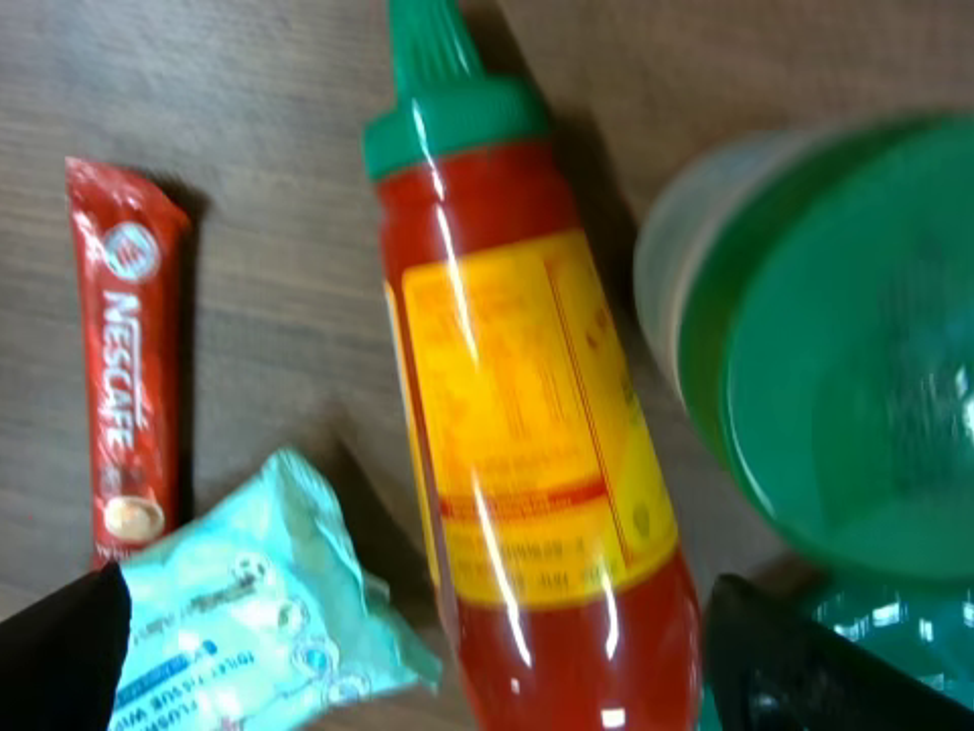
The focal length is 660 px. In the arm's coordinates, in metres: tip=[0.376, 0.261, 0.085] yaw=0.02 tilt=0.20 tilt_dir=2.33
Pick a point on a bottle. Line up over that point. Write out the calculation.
Bottle: pixel (559, 571)
Where the gripper would land: (445, 472)
Offset right in the picture ≈ 0.025 m
Offset up in the picture ≈ -0.016 m
Picture right, in the arm's axes = (cos(yaw), sin(yaw)) = (cos(0.02), sin(0.02)) = (1.000, 0.020)
Picture up, in the arm's axes = (-sin(yaw), cos(yaw)) = (-0.020, 1.000)
Move = offset right × picture right + offset up × picture up = 0.025 × (1.000, 0.020) + (-0.016) × (-0.020, 1.000) = (0.025, -0.015) m
Goal = tip + move = (0.376, 0.261) + (0.025, -0.015) = (0.401, 0.246) m
Length of the move = √(0.025² + (-0.015)²) = 0.029 m
Lined up before the move (within 0.02 m)? 0.029 ≥ 0.02, so no
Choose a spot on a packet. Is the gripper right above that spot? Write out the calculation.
Packet: pixel (270, 640)
Where the gripper would land: (445, 472)
Offset right in the picture ≈ -0.049 m
Offset up in the picture ≈ -0.064 m
Picture right, in the arm's axes = (cos(yaw), sin(yaw)) = (cos(0.02), sin(0.02)) = (1.000, 0.020)
Picture up, in the arm's axes = (-sin(yaw), cos(yaw)) = (-0.020, 1.000)
Move = offset right × picture right + offset up × picture up = -0.049 × (1.000, 0.020) + (-0.064) × (-0.020, 1.000) = (-0.048, -0.065) m
Goal = tip + move = (0.376, 0.261) + (-0.048, -0.065) = (0.328, 0.196) m
Length of the move = √((-0.048)² + (-0.065)²) = 0.081 m
Lined up (within 0.02 m)? 0.081 ≥ 0.02, so no
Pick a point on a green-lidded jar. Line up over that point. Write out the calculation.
Green-lidded jar: pixel (853, 262)
Where the gripper would land: (445, 472)
Offset right in the picture ≈ 0.056 m
Offset up in the picture ≈ 0.049 m
Picture right, in the arm's axes = (cos(yaw), sin(yaw)) = (cos(0.02), sin(0.02)) = (1.000, 0.020)
Picture up, in the arm's axes = (-sin(yaw), cos(yaw)) = (-0.020, 1.000)
Move = offset right × picture right + offset up × picture up = 0.056 × (1.000, 0.020) + 0.049 × (-0.020, 1.000) = (0.055, 0.050) m
Goal = tip + move = (0.376, 0.261) + (0.055, 0.050) = (0.431, 0.311) m
Length of the move = √(0.055² + 0.050²) = 0.074 m
Lined up before the move (within 0.02 m)? 0.074 ≥ 0.02, so no
